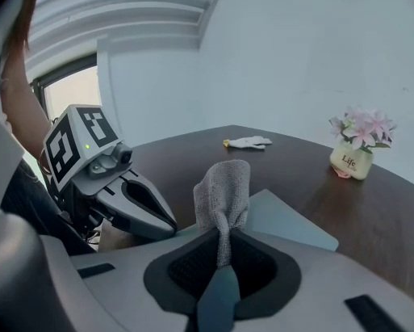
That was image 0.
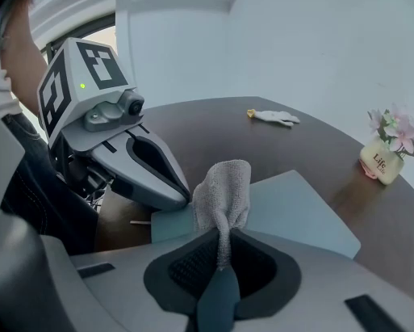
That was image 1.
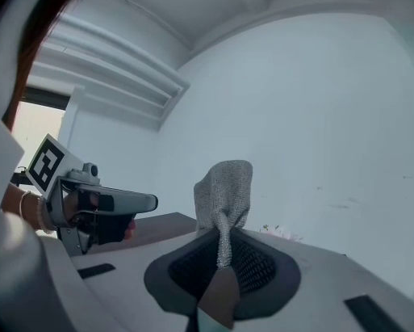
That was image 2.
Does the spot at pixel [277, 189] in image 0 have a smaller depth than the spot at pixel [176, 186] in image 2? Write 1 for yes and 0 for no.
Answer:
1
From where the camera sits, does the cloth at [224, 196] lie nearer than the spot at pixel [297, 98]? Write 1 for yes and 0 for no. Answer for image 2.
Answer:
1
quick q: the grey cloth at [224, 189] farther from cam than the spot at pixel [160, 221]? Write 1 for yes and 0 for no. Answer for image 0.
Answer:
0
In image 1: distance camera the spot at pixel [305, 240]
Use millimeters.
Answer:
94 millimeters
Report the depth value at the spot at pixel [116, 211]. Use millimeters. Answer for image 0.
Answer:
119 millimeters
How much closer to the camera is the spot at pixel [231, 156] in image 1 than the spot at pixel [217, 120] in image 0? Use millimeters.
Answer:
976 millimeters
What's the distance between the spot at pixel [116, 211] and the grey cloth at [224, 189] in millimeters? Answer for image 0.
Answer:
122 millimeters
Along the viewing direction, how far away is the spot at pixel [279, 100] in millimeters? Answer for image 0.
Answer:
574 millimeters
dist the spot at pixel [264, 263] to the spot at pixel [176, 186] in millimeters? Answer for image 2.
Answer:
1133 millimeters
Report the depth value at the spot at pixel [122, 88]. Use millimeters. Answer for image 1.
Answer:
116 millimeters
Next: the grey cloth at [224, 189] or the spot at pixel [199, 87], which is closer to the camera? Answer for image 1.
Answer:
the grey cloth at [224, 189]
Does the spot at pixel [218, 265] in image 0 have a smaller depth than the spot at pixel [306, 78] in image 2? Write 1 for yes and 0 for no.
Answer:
1
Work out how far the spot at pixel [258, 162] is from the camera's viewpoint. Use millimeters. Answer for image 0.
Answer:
355 millimeters
